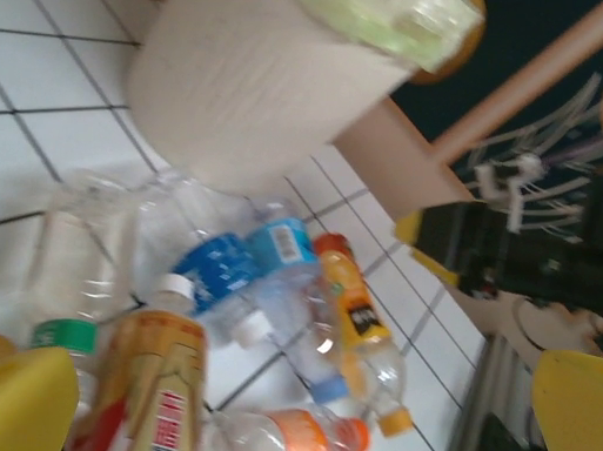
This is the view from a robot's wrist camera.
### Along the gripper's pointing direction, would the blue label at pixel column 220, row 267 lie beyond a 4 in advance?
yes

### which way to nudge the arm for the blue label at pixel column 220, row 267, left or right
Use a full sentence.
Measured against the claw, the blue label at pixel column 220, row 267 lies left.

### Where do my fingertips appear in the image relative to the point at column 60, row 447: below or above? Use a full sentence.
The fingertips appear above the point at column 60, row 447 in the image.

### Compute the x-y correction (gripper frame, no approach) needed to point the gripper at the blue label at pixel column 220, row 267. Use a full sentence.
In the gripper's frame, pointing the fingers straight at the blue label at pixel column 220, row 267 calls for a shift of 2.5 in left and 5.3 in down.

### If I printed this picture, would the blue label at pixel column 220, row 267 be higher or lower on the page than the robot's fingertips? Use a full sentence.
The blue label at pixel column 220, row 267 is higher in the picture.

